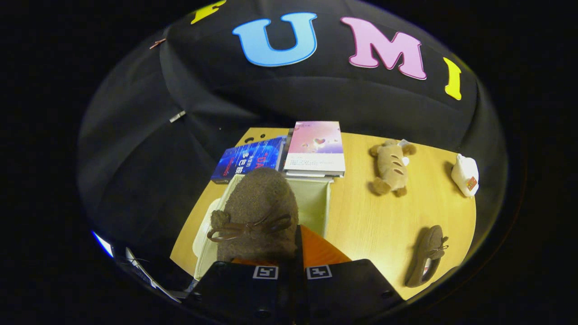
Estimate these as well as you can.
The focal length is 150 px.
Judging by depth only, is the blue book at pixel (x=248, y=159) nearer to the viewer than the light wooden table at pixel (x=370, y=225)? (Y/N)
N.
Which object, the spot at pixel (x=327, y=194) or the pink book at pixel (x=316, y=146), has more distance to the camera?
My answer is the pink book at pixel (x=316, y=146).
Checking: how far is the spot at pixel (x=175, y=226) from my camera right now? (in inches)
The spot at pixel (x=175, y=226) sits about 24.1 in away.
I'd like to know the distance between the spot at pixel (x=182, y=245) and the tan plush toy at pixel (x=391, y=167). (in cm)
Looks like 75.2 cm.
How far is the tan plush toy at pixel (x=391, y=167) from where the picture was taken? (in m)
Roughly 0.371 m.
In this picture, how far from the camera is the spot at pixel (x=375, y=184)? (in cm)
37.7 cm or so.
